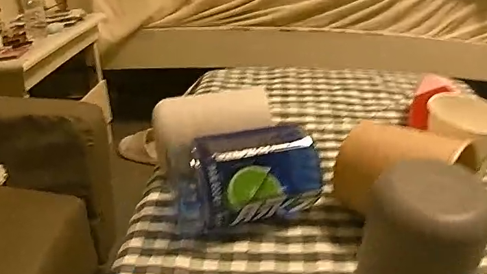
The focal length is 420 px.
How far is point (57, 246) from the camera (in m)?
0.597
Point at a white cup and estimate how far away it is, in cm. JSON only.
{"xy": [469, 114], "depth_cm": 35.0}
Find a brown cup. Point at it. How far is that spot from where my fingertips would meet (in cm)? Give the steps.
Where the fingertips would meet: pixel (291, 271), depth ≈ 13.1 cm
Brown cup: pixel (374, 147), depth ≈ 29.9 cm
Ahead = object depth − fingertip depth = 29.9 − 13.1 = 16.8 cm
Right of the fingertips ≈ 5.9 cm
Down from the fingertips ≈ -4.4 cm
Distance = √(ahead² + right² + down²) = √(16.8² + 5.9² + (-4.4)²) = 18.3 cm
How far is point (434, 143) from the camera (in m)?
0.280
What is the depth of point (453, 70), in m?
1.353
